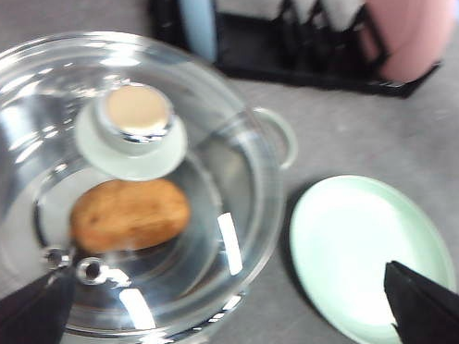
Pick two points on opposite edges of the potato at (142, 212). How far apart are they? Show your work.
Actual size ≈ 9.2 cm
Opposite edges: (70, 220), (188, 208)
Apparent size = √((188 − 70)² + (220 − 208)²) = 119 px
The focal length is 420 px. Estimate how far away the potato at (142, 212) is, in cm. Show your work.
Distance = focal length × actual size / apparent size = 420 × 9.2 / 119 = 32.5 cm
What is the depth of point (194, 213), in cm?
42.5
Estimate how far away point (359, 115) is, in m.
0.628
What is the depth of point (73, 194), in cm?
39.6
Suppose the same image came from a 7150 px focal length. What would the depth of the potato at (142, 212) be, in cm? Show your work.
Distance = focal length × actual size / apparent size = 7150 × 9.2 / 119 = 552.8 cm
